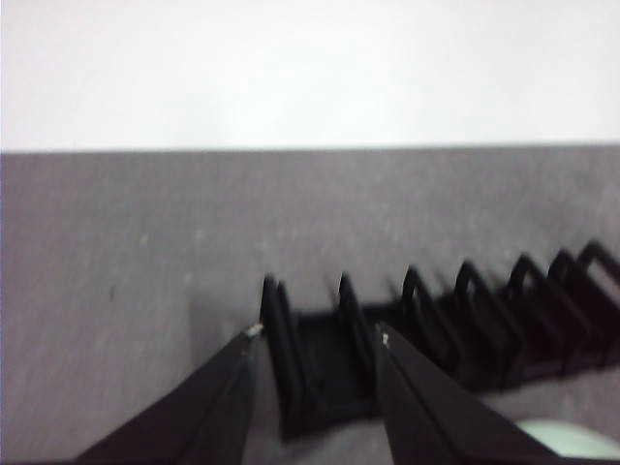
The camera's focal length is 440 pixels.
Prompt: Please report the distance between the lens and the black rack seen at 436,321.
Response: 40.7 centimetres.

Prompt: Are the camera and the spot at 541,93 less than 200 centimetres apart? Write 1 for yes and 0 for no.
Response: 1

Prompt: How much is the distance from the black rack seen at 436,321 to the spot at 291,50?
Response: 44.5 centimetres.

